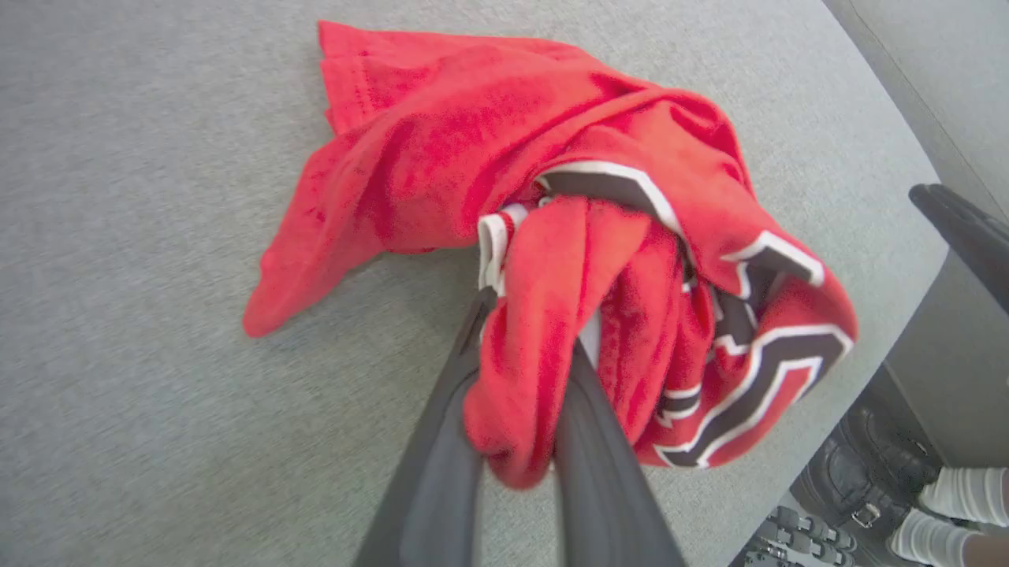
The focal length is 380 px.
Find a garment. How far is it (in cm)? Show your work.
Location: (473, 158)
Edges: (292, 201), (851, 346)
Apparent size = √((851 − 292)² + (346 − 201)²) = 577 px
Real size ≈ 19.9 cm
Distance = focal length × real size ÷ apparent size = 380 × 19.9 ÷ 577 = 13.1 cm
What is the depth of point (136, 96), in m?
0.16
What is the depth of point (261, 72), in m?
0.18
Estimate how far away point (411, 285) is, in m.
0.18
